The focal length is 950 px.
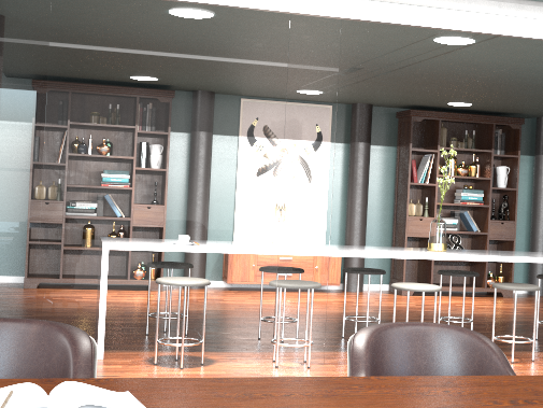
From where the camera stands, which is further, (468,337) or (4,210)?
(4,210)

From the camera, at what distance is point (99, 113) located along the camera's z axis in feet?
13.6

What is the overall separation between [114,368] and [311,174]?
1.21 m

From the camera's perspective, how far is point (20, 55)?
13.4 feet

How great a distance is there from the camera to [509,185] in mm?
10502

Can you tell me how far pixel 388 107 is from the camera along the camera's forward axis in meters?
10.5

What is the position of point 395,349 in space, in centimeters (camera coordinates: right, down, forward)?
(31, 36, 237)

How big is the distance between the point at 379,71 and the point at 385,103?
8.90 feet

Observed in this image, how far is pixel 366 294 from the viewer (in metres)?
10.1

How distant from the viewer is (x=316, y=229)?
4372 mm

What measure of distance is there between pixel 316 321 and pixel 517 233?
7.01 metres

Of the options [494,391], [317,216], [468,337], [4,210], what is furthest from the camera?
[317,216]

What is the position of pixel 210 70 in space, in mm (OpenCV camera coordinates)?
(-267, -588, 4244)

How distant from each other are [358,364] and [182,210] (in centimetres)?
211

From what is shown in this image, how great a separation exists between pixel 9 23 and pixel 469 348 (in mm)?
2577

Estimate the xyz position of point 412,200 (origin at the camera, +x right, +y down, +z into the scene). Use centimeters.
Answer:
(157, -4, 1052)

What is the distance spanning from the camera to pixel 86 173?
13.6 ft

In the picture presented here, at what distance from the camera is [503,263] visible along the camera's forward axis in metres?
10.5

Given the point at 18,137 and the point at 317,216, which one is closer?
the point at 18,137

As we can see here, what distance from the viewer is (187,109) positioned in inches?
167

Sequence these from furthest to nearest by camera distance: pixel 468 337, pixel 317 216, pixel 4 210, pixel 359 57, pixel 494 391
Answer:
1. pixel 359 57
2. pixel 317 216
3. pixel 4 210
4. pixel 468 337
5. pixel 494 391

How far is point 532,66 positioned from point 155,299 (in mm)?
3593
